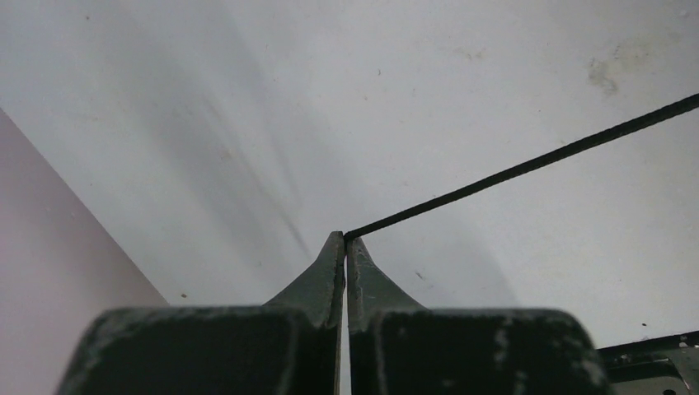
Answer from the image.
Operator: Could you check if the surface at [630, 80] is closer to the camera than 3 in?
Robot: No.
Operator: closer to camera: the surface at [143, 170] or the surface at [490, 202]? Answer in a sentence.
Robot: Between the surface at [143, 170] and the surface at [490, 202], the lens is nearest to the surface at [490, 202].
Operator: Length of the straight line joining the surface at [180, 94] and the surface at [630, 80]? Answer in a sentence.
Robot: The estimated distance from the surface at [630, 80] to the surface at [180, 94] is 10.3 in.
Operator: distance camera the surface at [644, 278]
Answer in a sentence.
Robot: Seen from the camera, the surface at [644, 278] lies at a depth of 8.0 in.
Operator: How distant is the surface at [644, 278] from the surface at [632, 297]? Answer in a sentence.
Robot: The actual distance between the surface at [632, 297] and the surface at [644, 278] is close to 0.6 in.
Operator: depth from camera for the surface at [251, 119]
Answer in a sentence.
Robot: In camera coordinates, the surface at [251, 119] has a depth of 9.2 in.
